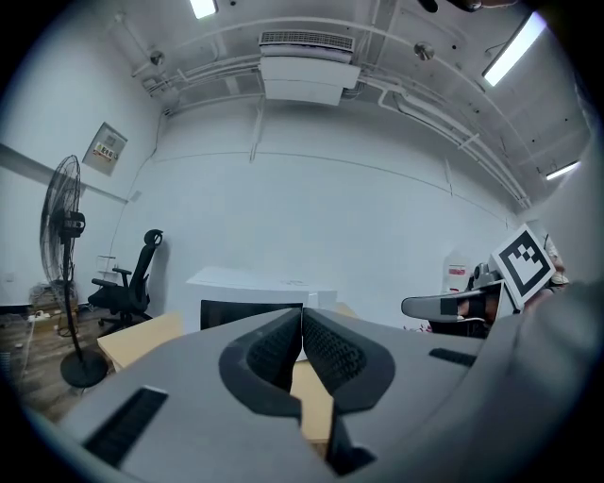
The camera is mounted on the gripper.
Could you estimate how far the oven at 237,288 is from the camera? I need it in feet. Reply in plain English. Roughly 1.2 feet.
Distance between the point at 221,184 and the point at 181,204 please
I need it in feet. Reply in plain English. Straight line: 1.8 feet.
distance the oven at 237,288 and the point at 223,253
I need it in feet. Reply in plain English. Just about 3.7 feet.
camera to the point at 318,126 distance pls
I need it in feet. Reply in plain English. Depth: 5.1 feet.
